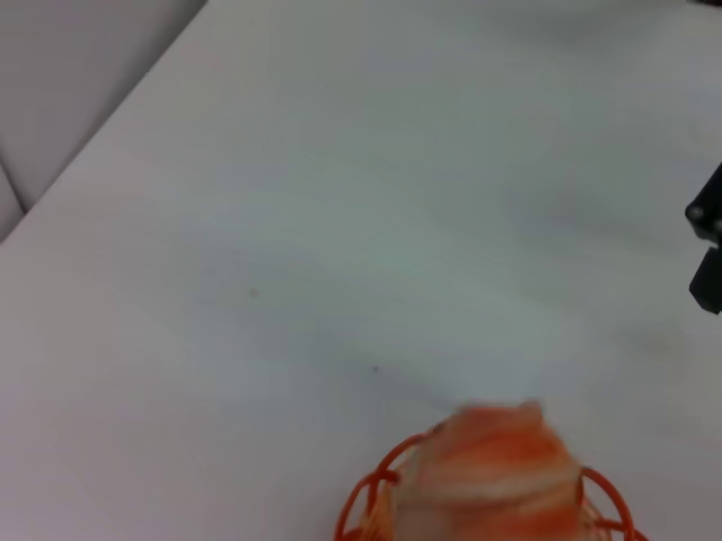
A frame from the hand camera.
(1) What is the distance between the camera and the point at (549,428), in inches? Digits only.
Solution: 13.0
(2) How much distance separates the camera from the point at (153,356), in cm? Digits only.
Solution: 36.1
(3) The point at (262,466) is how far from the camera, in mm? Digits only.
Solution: 327
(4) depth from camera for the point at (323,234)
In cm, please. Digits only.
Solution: 41.7
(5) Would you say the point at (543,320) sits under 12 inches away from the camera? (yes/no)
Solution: No.
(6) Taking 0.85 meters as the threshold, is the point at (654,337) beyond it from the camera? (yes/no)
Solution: No.
